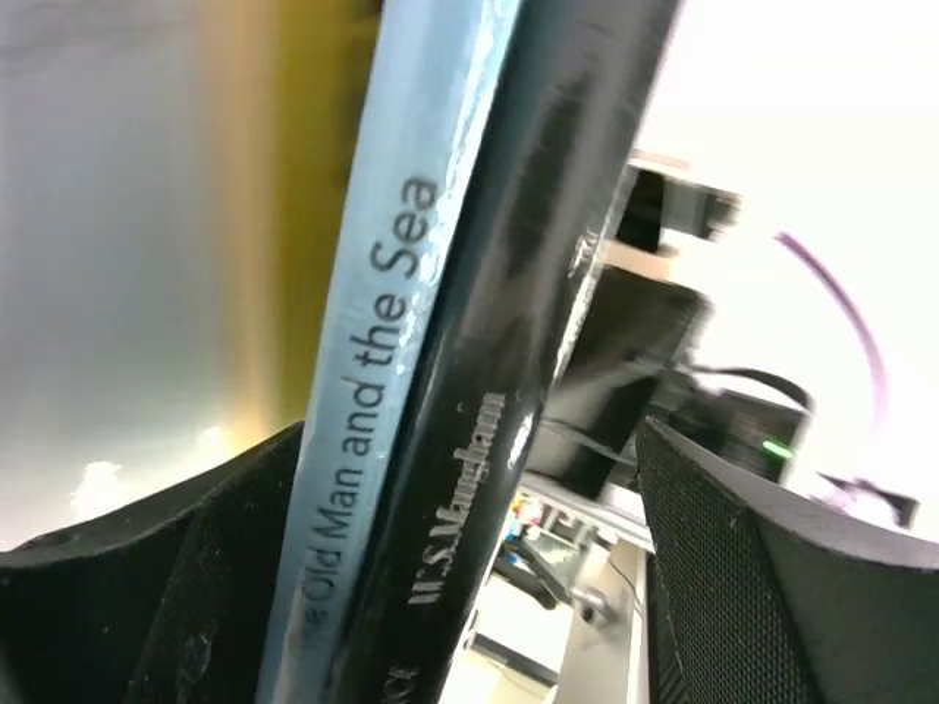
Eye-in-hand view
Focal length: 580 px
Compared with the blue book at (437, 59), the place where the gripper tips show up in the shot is lower.
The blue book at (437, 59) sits 3.9 inches from the gripper's fingertips.
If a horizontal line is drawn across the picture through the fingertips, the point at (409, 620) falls below it.
